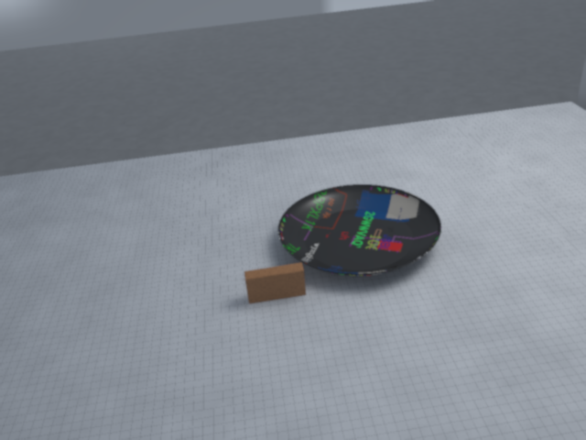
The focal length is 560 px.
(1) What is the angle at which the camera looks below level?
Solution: 32°
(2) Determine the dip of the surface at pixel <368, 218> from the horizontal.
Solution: 0°
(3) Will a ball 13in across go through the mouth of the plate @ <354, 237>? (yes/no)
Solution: no
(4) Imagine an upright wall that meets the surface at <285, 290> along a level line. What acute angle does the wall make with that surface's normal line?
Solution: 90°
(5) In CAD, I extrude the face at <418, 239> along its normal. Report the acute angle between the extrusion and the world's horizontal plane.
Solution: 67°
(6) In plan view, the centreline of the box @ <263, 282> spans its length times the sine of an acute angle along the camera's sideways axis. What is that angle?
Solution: 85°
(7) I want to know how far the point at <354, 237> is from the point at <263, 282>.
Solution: 6in
